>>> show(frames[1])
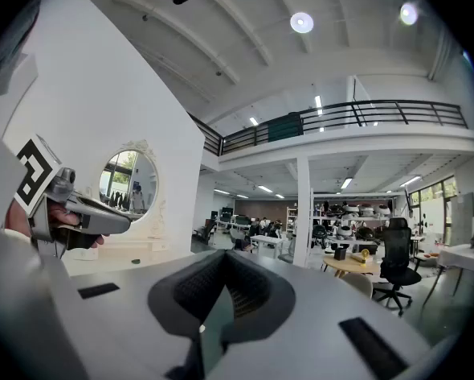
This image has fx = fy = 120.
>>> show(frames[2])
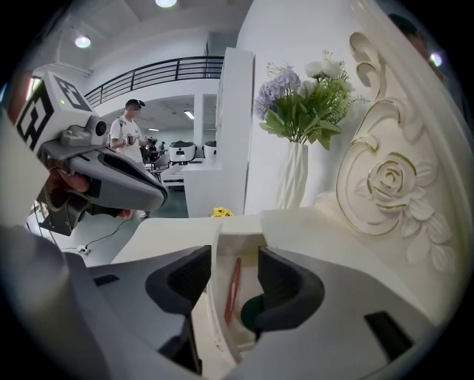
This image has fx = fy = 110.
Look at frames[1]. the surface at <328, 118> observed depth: 2.4m
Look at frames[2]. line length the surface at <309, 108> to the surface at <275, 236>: 0.2m
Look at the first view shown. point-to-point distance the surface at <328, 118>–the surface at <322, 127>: 0.4m
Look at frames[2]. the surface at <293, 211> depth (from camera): 0.2m
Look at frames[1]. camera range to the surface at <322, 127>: 2.3m
